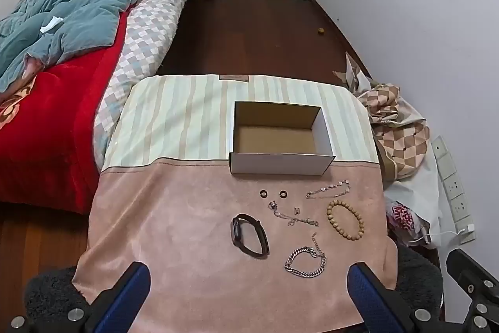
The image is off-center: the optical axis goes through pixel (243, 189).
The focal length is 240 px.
Operator: quick one: x, y, z of the black watch from the camera in mm? axes x right, y down, z forward.
Robot: [-16, 74, 393]
